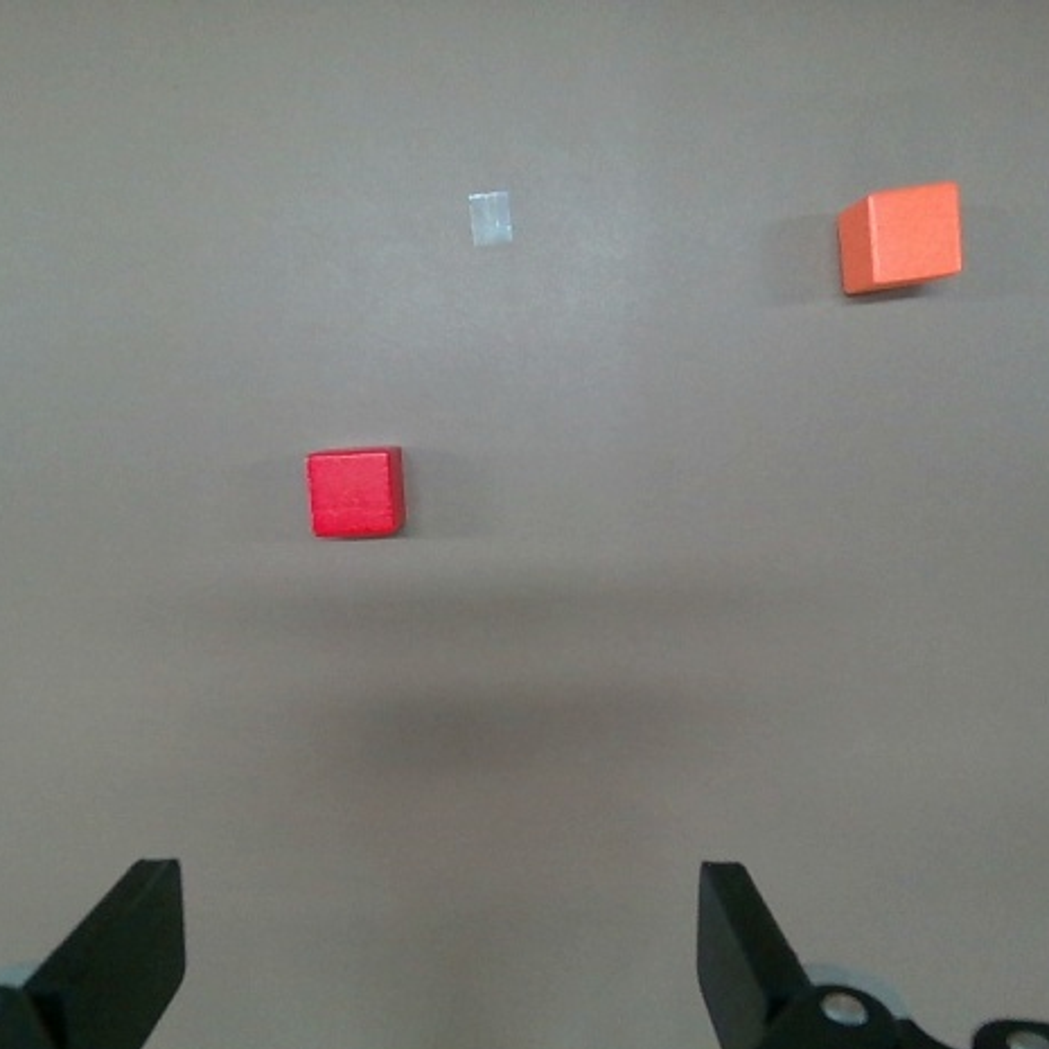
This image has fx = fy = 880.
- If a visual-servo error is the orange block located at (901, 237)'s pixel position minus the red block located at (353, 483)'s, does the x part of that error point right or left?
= right
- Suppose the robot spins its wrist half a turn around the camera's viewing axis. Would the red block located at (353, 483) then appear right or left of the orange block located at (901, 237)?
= right
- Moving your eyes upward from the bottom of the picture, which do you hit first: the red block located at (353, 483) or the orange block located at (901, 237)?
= the red block
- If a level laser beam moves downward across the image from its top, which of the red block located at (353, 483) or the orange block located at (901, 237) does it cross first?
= the orange block
